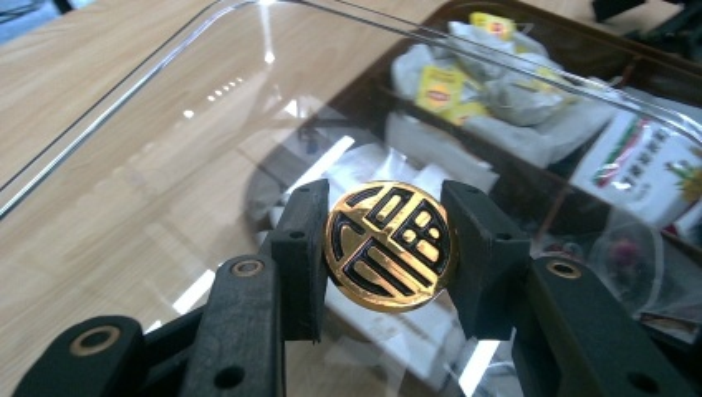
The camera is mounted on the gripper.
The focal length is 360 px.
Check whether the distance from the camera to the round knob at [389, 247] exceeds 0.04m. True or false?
true

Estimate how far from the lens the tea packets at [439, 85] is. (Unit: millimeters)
~236mm

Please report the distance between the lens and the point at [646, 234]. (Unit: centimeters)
~16.7cm

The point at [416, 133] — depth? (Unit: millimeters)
~205mm

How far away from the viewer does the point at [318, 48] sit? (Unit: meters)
~0.326m

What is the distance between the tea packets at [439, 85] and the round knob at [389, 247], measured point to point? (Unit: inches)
~6.9in

